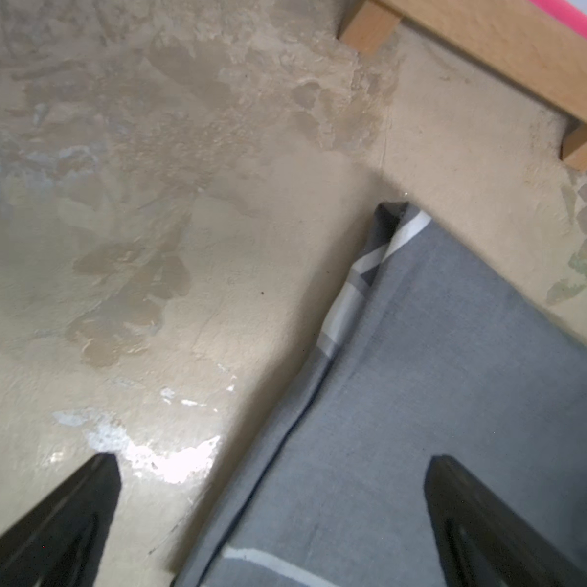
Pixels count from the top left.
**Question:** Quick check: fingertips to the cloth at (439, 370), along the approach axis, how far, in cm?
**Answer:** I'd say 8.2 centimeters.

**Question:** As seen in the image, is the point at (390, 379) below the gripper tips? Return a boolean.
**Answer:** False.

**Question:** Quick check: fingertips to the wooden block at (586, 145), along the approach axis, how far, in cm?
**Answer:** I'd say 14.2 centimeters.

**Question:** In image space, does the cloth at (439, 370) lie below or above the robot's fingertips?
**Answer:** In the photo, the cloth at (439, 370) is above the robot's fingertips.

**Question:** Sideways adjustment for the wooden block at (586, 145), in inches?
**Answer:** For the wooden block at (586, 145): 7.1 inches right.

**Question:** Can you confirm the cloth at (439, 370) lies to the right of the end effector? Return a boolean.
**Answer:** True

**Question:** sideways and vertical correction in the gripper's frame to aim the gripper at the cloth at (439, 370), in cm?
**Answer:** You'd move 9.2 centimeters right and 3.5 centimeters down.

